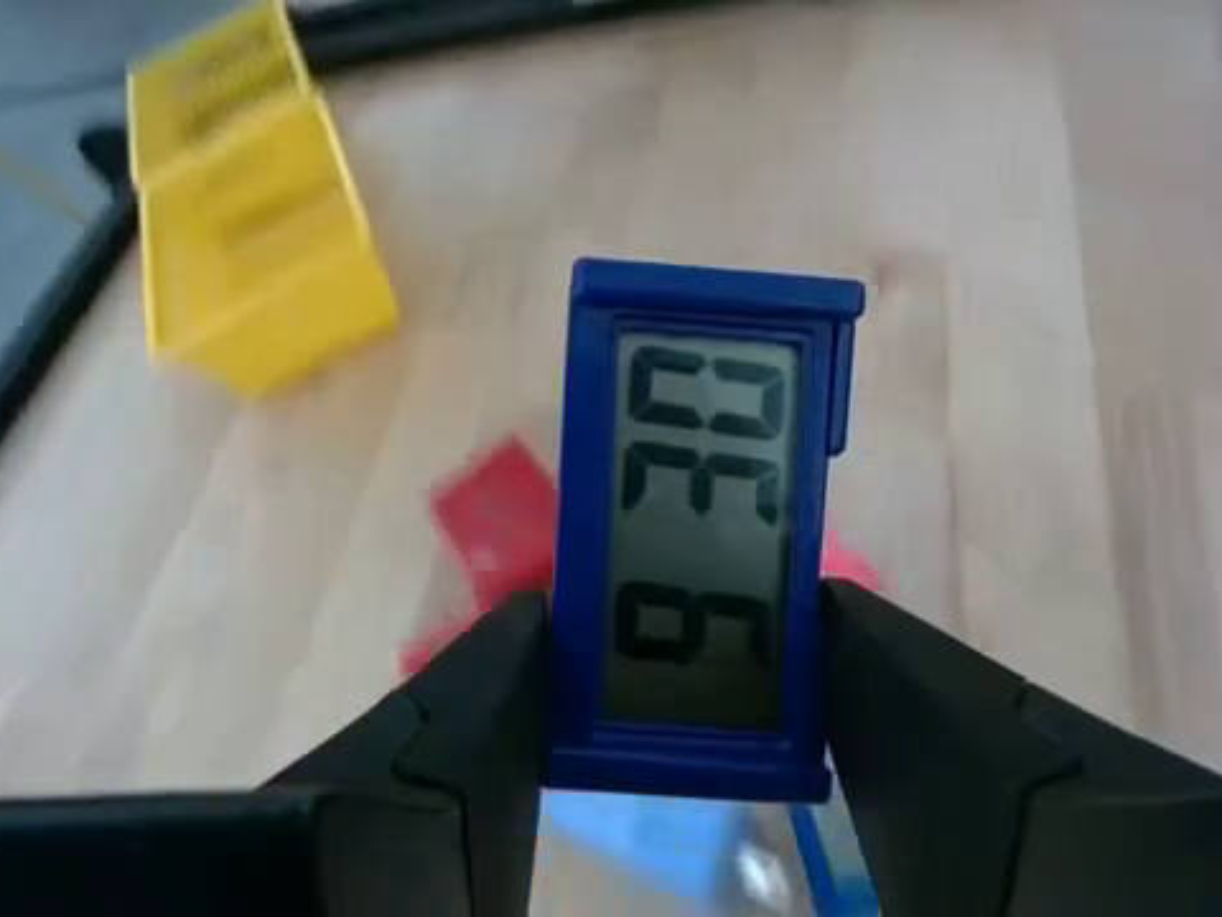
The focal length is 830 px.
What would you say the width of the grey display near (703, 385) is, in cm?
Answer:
2.0 centimetres.
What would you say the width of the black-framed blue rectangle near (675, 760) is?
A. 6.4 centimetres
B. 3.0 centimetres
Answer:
B.
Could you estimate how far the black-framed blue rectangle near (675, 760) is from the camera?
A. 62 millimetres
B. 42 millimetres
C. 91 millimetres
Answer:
C.
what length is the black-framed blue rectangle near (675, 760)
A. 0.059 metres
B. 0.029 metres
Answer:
A.
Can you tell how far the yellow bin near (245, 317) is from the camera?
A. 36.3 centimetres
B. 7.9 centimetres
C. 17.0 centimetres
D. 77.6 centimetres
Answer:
A.
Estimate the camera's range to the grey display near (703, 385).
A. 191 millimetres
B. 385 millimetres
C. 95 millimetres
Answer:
C.
